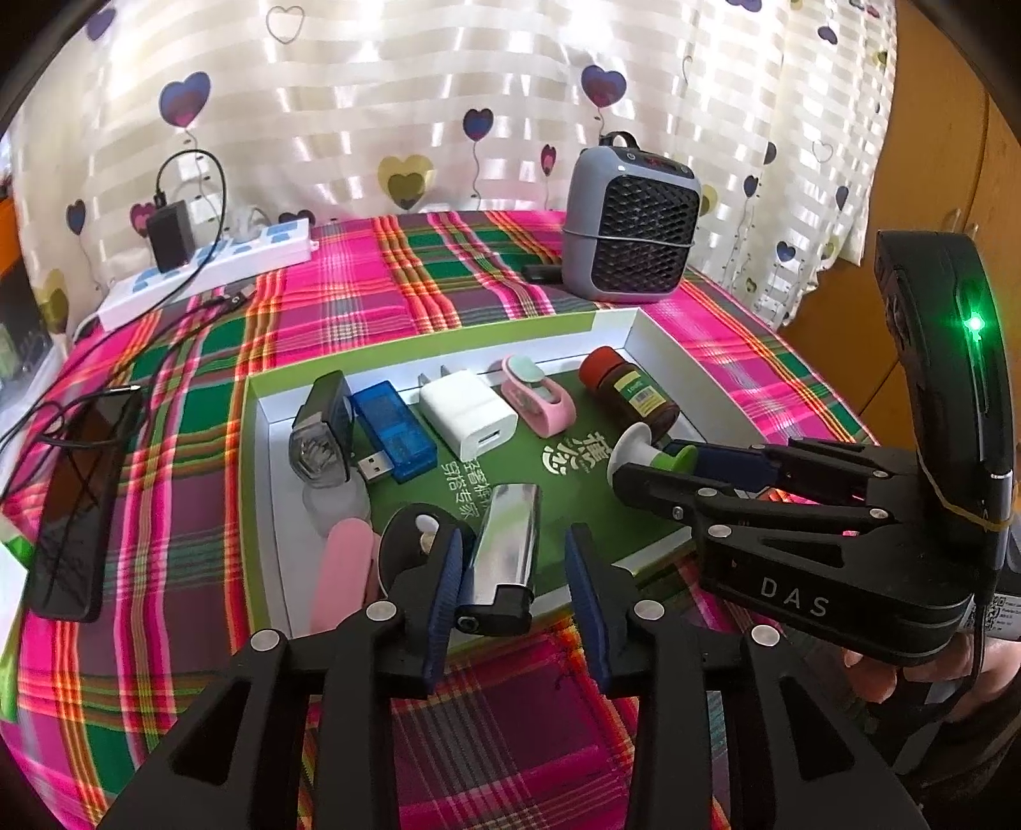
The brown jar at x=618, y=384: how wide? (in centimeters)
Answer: 2.9 centimeters.
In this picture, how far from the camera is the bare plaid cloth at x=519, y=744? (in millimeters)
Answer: 108 millimeters.
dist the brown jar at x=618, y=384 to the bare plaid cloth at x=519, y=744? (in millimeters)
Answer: 171 millimeters.
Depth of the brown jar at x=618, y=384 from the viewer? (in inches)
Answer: 7.8 inches.
